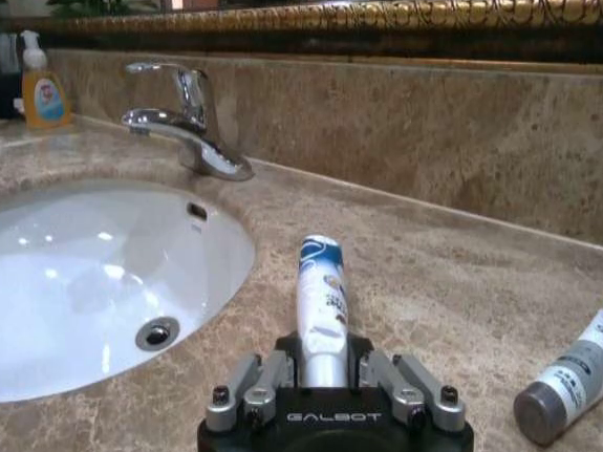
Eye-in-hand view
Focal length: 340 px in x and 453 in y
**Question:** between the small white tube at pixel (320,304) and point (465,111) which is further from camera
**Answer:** Point (465,111), I'd say.

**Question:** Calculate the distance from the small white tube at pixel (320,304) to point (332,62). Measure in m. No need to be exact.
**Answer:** approx 0.32 meters

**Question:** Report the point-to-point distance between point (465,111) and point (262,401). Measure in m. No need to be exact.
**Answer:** Best guess: 0.35 meters.

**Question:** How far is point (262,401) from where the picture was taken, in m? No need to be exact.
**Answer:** It's about 0.12 meters away.

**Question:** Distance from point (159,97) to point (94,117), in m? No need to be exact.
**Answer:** My estimate is 0.29 meters.

